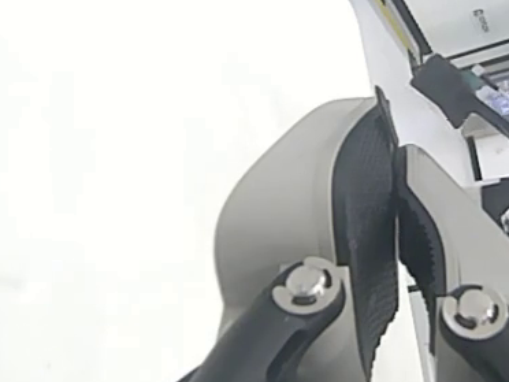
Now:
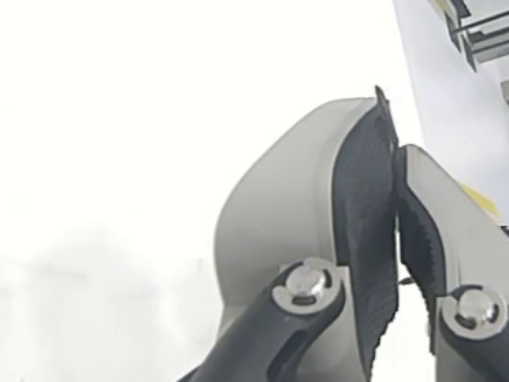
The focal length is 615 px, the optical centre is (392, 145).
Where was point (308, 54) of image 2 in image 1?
[284, 87]
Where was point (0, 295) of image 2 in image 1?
[34, 280]
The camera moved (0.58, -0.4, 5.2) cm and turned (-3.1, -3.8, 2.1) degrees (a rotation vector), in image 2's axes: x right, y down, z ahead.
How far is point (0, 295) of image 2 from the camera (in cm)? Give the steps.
In image 1: (34, 280)
Lens distortion: small
Corrected for the turn = (34, 280) rotated by (3.1, 3.8, -2.1) degrees = (94, 253)
Disparity in x = 94 - 0 = 94 px
Pixels from centre = 94 - 392 = -298 px
Depth = (focal length * move right - pixels from centre * move ahead) / disparity = (615 * 0.58 - (-298) * 5.2) / 94 = (356.7 - (-1549.6)) / 94 = 1906.3 / 94 = 20.3 cm
